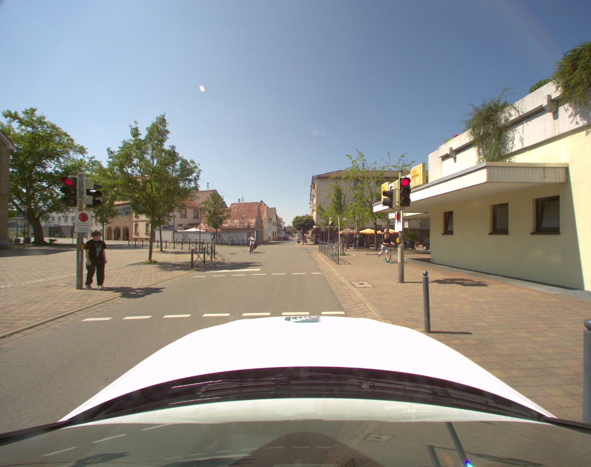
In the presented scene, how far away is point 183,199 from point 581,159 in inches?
604

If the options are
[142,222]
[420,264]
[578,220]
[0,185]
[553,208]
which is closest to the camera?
[578,220]

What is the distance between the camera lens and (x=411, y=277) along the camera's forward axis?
275 inches

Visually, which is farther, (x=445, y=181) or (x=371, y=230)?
(x=371, y=230)

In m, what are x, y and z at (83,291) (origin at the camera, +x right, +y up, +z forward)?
(-5.93, -1.60, 6.05)

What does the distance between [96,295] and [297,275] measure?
561 centimetres

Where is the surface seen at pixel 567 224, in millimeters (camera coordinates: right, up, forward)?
(6709, 195, 5541)

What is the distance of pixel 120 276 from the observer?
8422 mm

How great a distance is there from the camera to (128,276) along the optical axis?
322 inches

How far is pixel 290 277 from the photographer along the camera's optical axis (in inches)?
299

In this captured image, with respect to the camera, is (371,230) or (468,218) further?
(371,230)

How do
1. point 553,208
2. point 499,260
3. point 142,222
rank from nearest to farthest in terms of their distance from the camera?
point 553,208, point 499,260, point 142,222

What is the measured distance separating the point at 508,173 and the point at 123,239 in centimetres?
5748

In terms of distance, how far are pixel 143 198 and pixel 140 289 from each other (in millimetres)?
8038

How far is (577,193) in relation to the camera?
5.38m

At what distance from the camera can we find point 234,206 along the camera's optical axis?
4230 centimetres

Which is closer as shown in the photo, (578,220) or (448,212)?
(578,220)

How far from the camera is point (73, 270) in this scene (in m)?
9.70

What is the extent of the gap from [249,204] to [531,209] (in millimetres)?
38600

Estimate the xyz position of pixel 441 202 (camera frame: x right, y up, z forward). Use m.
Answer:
(6.10, 1.26, 9.50)

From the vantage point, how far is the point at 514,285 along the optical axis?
5695mm

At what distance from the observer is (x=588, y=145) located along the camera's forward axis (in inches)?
203

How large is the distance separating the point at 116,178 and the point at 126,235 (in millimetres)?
43274
